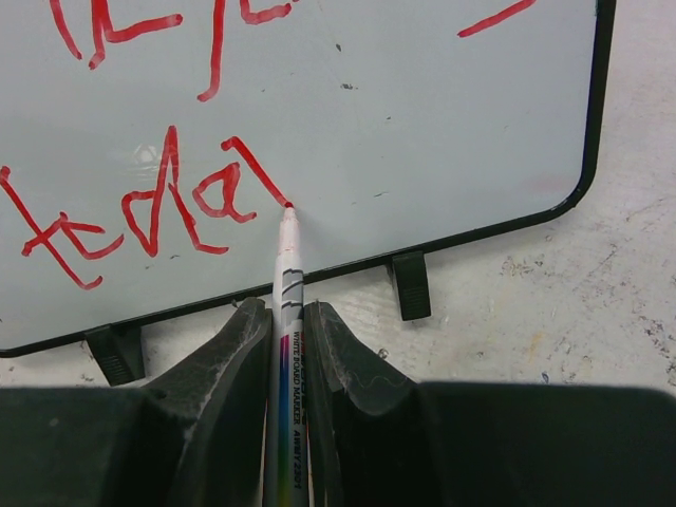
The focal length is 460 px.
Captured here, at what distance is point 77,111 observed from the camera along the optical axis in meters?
0.154

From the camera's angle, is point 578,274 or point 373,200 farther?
point 578,274

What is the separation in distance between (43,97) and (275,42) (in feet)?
0.272

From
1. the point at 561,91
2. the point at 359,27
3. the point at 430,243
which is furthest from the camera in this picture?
the point at 430,243

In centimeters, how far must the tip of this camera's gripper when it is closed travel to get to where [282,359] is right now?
3.0

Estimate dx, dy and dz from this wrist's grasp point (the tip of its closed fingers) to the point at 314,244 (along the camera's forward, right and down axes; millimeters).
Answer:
(51, 6, -22)

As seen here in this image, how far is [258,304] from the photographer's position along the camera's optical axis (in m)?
0.133

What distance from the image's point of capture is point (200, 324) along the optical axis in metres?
0.233

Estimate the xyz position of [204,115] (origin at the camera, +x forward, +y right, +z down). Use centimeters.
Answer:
(16.1, -4.8, -5.0)

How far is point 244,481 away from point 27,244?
0.550ft

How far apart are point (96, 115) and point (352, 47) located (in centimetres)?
9.3

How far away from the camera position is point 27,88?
147mm

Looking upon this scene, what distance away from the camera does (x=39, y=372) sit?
0.771 feet

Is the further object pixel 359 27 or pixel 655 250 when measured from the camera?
pixel 655 250

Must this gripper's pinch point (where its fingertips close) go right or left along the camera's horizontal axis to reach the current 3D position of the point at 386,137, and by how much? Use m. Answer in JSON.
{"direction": "right", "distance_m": 0.034}

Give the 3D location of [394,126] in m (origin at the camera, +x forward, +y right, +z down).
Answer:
(0.173, 0.021, -0.047)

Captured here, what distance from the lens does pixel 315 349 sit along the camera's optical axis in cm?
9.9

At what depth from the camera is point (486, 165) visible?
18.8 centimetres

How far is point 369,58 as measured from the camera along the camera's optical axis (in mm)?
158

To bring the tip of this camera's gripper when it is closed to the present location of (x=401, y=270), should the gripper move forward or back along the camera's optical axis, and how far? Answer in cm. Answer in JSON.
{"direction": "forward", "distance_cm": 5.3}

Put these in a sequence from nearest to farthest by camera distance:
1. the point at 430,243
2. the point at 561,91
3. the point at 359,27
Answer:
the point at 359,27
the point at 561,91
the point at 430,243

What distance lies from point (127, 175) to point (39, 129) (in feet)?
0.111

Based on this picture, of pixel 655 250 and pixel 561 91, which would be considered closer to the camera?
pixel 561 91

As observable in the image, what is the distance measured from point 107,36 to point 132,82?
0.052 feet

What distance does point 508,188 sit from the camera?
196 millimetres

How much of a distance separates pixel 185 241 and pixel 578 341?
178 mm

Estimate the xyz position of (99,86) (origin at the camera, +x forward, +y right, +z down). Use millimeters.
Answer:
(150, -82, -58)
